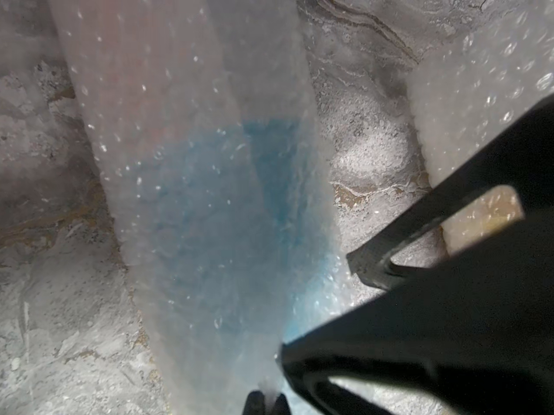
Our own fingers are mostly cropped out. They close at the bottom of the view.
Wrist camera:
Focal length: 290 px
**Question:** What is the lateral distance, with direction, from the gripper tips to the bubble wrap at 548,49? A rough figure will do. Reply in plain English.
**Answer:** Measured sideways from the fingers, the position of the bubble wrap at 548,49 is 125 millimeters right.

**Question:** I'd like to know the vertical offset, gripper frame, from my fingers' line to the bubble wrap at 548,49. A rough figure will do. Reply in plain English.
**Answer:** To bring the jaws onto the bubble wrap at 548,49 vertically in the wrist view, the gripper should travel 104 millimeters up.

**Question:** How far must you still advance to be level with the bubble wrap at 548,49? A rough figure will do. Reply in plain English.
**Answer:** In the gripper's forward direction, the gap from the tips to the bubble wrap at 548,49 measures 93 millimeters.

